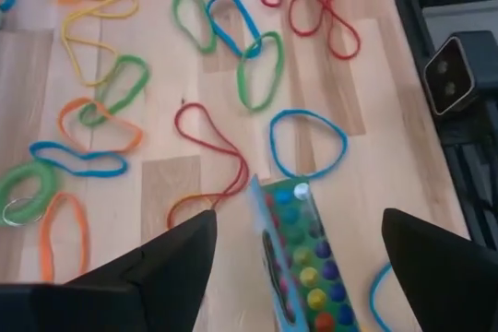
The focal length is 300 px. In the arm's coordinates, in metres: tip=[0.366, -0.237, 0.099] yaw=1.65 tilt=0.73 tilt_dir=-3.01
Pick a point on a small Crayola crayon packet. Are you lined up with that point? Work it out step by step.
Small Crayola crayon packet: at (296, 267)
Where the gripper would land if lowered vertically: (302, 224)
Error right in the picture ≈ -0.003 m
Error up in the picture ≈ -0.016 m
Picture right, in the arm's axes = (cos(yaw), sin(yaw)) = (cos(1.65), sin(1.65)) = (-0.079, 0.997)
Picture up, in the arm's axes = (-sin(yaw), cos(yaw)) = (-0.997, -0.079)
Move = error right × picture right + error up × picture up = -0.003 × (-0.079, 0.997) + (-0.016) × (-0.997, -0.079) = (0.016, -0.002) m
New position = tip + move = (0.366, -0.237) + (0.016, -0.002) = (0.382, -0.239) m
Length of the move = √(0.016² + (-0.002)²) = 0.016 m
Lined up (within 0.02 m)? 0.016 < 0.02, so yes
